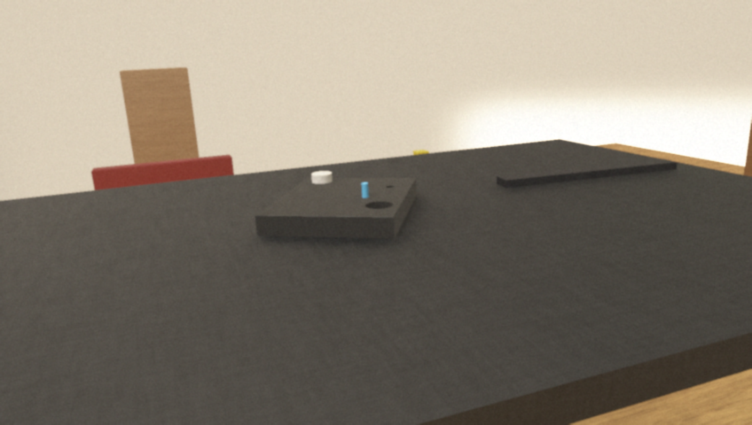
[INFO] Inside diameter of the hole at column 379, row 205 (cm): 3
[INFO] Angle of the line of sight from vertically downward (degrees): 74
